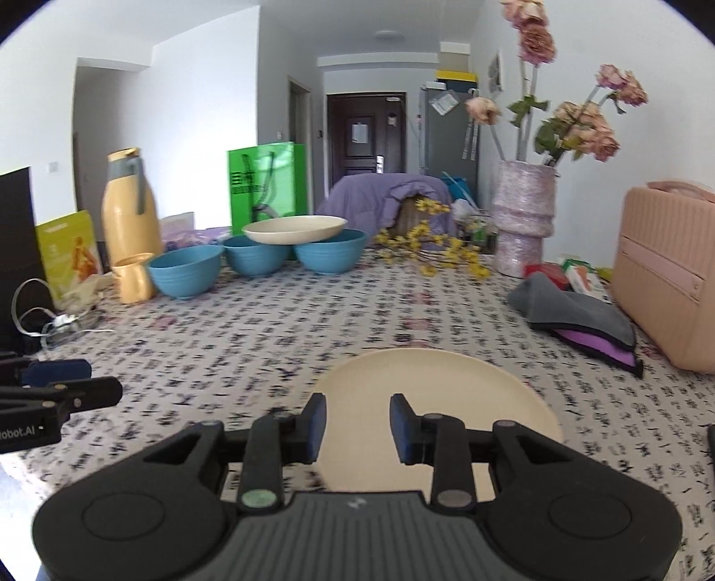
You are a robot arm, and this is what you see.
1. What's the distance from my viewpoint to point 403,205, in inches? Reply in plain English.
Along the camera's viewing axis, point 403,205 is 48.8 in out.
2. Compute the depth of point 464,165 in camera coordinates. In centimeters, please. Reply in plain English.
Point 464,165 sits 273.0 cm from the camera.
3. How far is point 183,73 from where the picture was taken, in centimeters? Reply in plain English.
Point 183,73 is at a depth of 221.2 cm.
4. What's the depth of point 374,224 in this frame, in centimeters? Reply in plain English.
The distance between the lens and point 374,224 is 127.6 cm.
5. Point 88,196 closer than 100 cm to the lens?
no
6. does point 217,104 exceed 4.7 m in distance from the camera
no
